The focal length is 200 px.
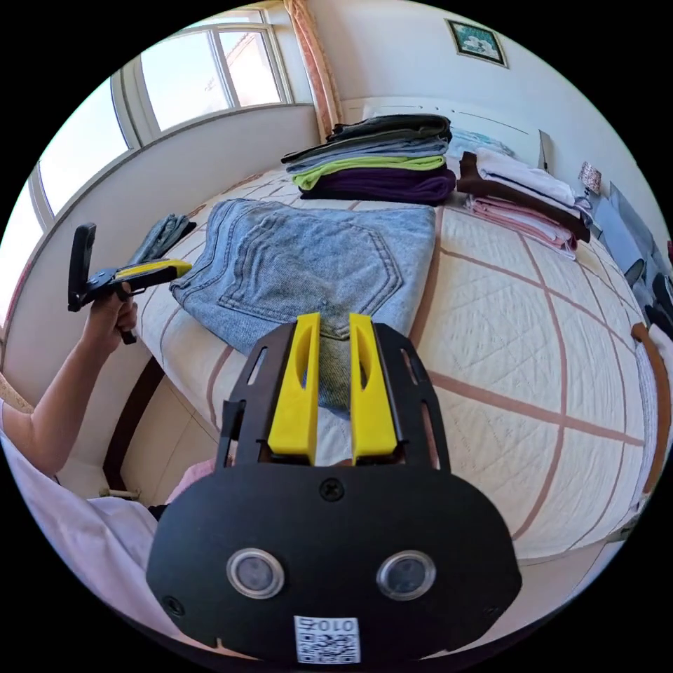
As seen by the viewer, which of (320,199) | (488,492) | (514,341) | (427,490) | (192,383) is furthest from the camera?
(320,199)

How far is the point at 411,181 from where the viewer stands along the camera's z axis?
34.3 centimetres

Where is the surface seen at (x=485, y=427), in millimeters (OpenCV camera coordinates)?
(133, 76, 139)

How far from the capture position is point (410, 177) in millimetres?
336

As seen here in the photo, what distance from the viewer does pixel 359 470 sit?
49 millimetres

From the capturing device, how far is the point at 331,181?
1.336 ft

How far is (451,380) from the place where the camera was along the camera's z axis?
0.547 ft

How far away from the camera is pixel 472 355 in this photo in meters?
0.174

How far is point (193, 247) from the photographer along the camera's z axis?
446 millimetres

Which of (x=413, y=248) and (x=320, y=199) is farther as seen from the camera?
(x=320, y=199)

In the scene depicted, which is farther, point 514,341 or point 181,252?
point 181,252

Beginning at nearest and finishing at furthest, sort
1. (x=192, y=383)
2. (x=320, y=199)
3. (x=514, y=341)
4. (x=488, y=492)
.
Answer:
(x=488, y=492), (x=514, y=341), (x=192, y=383), (x=320, y=199)

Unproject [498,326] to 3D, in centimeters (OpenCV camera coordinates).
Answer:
(18.7, -2.0, 18.6)

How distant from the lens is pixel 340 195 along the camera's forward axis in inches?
16.73

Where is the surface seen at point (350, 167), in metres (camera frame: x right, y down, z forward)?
(0.031, -0.424, 0.366)

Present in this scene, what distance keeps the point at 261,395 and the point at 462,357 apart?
0.186 meters

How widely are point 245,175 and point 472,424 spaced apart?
157.2 centimetres

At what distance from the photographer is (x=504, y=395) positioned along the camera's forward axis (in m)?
0.149

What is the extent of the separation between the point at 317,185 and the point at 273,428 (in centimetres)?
57.5

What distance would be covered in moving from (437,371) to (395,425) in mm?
129

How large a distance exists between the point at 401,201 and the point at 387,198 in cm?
3.5

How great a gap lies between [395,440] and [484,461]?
0.143 meters

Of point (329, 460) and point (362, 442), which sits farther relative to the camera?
point (329, 460)
